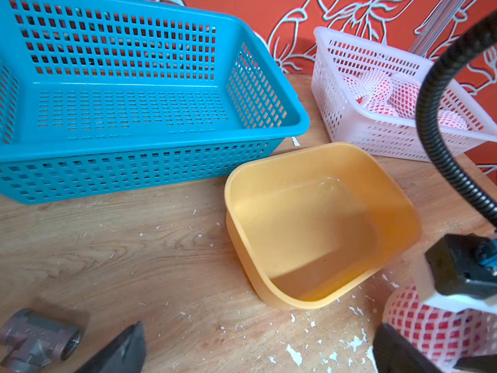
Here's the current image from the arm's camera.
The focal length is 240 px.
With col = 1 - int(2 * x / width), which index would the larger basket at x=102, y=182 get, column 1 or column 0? column 1
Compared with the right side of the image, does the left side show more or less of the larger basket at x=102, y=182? more
